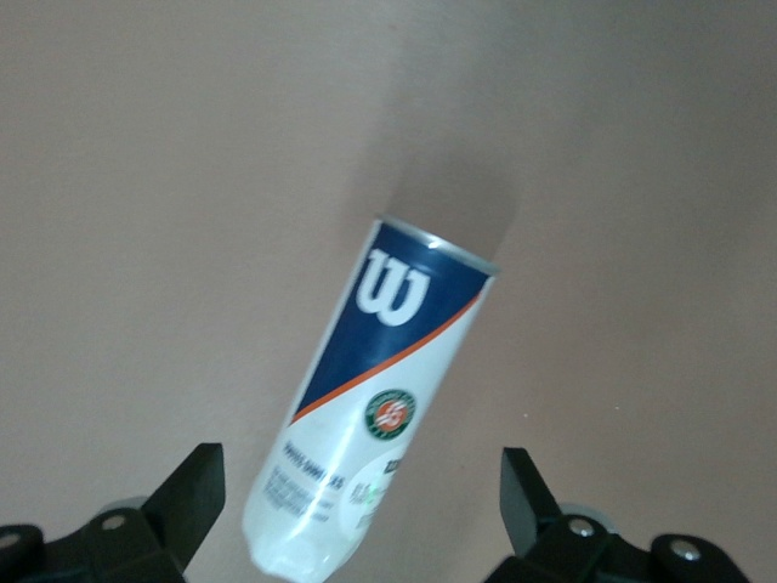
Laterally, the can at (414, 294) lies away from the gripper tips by two centimetres to the right.
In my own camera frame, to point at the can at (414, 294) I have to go up.
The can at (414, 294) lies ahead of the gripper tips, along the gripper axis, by seven centimetres.
